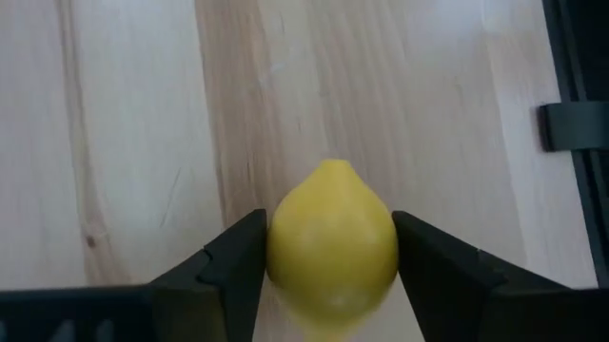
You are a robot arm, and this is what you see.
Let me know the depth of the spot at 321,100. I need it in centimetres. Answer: 13.0 cm
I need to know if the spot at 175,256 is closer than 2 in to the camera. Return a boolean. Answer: False
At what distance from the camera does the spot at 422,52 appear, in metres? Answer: 0.146 m
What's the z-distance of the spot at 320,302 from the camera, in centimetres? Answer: 8.5 cm
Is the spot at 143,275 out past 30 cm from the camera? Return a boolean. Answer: False
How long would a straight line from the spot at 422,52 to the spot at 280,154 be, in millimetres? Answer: 85 mm
